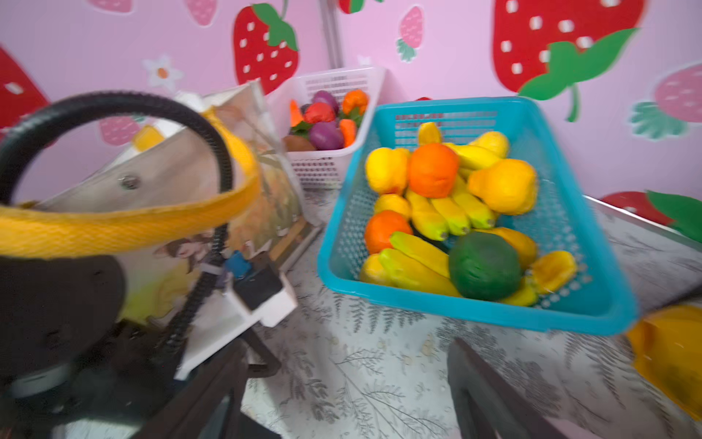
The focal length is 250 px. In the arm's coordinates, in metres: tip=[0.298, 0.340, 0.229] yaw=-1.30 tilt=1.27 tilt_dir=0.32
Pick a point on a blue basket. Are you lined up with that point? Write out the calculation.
Blue basket: pixel (593, 305)
Going straight down, the gripper lands at: (375, 432)
Offset right in the image ≈ 0.193 m
Offset up in the image ≈ 0.063 m
Image right, in the arm's axes = (cos(yaw), sin(yaw)) = (cos(-1.30), sin(-1.30)) = (0.267, -0.964)
Image up, in the arm's axes = (-sin(yaw), cos(yaw)) = (0.964, 0.267)
Move = offset right · image right + offset up · image up = 0.193 · (0.267, -0.964) + 0.063 · (0.964, 0.267) = (0.112, -0.169) m
New position = tip + move = (0.298, 0.340) + (0.112, -0.169) = (0.410, 0.171) m
Length of the move = √(0.112² + (-0.169)²) = 0.203 m
Lined up (within 0.02 m)? 0.203 ≥ 0.02, so no
